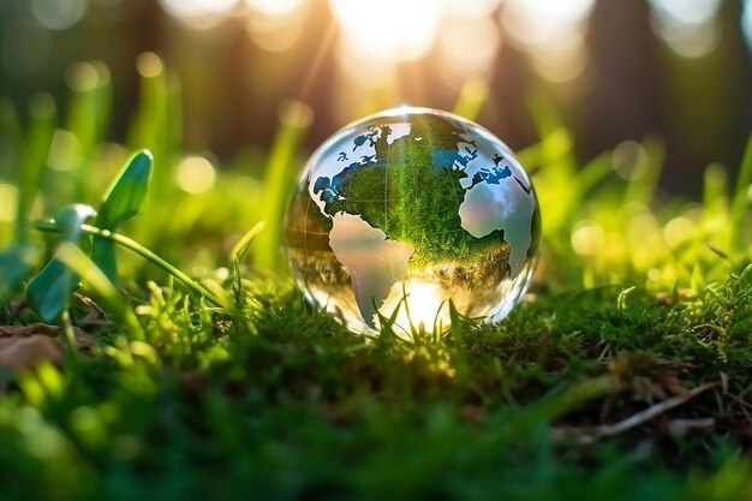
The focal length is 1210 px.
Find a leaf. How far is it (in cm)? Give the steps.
Pixel: (121, 207)
Edge pixels: (99, 266), (143, 150)
Apparent size = sqrt((143 - 99)^2 + (266 - 150)^2) = 124 px
True size: about 3.9 cm
Distance from the camera = focal length * true size / apparent size = 1210 * 3.9 / 124 = 38.1 cm
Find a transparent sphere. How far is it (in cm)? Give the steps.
Pixel: (412, 221)
Edge pixels: (287, 226), (539, 219)
Apparent size = sqrt((539 - 287)^2 + (226 - 219)^2) = 252 px
True size: about 7.8 cm
Distance from the camera = focal length * true size / apparent size = 1210 * 7.8 / 252 = 37.5 cm
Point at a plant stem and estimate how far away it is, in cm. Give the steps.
Pixel: (138, 251)
Edge pixels: (37, 222), (222, 304)
Apparent size = sqrt((222 - 37)^2 + (304 - 222)^2) = 202 px
True size: about 6.0 cm
Distance from the camera = focal length * true size / apparent size = 1210 * 6.0 / 202 = 35.9 cm
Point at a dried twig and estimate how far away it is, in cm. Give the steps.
Pixel: (631, 421)
Edge pixels: (557, 440), (720, 383)
Apparent size = sqrt((720 - 557)^2 + (440 - 383)^2) = 173 px
True size: about 4.5 cm
Distance from the camera = focal length * true size / apparent size = 1210 * 4.5 / 173 = 31.5 cm
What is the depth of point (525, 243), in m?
0.38
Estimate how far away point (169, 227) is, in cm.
53.4
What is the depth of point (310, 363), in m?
0.34
